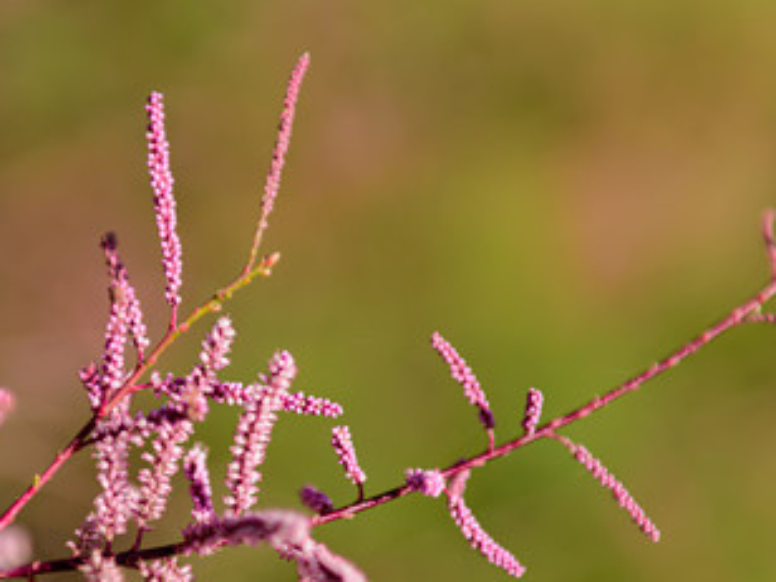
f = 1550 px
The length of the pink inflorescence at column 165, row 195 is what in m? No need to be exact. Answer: 0.03
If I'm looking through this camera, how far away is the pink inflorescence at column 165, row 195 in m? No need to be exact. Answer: 0.22
